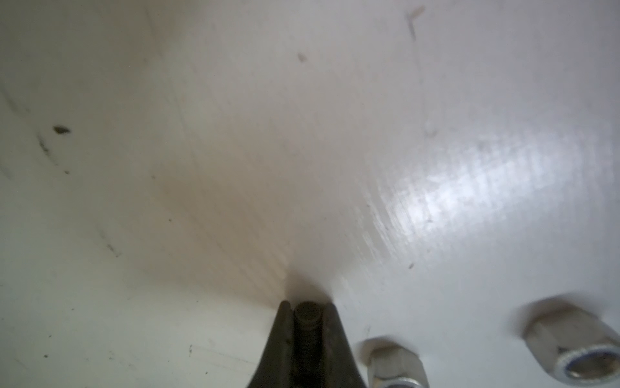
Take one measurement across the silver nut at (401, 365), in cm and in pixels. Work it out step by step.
Actual size ≈ 2.5 cm
Edge pixels: (367, 365), (422, 365)
Size in pixels = 422 − 367 = 55 px
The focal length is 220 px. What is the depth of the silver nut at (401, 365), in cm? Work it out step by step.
Depth = focal length × actual size ÷ size in pixels = 220 × 2.5 ÷ 55 = 10.0 cm
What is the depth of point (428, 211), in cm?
7.5
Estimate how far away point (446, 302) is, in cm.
9.1
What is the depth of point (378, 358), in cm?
10.5
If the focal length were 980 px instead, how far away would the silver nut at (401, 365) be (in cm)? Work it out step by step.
Depth = focal length × actual size ÷ size in pixels = 980 × 2.5 ÷ 55 = 44.5 cm
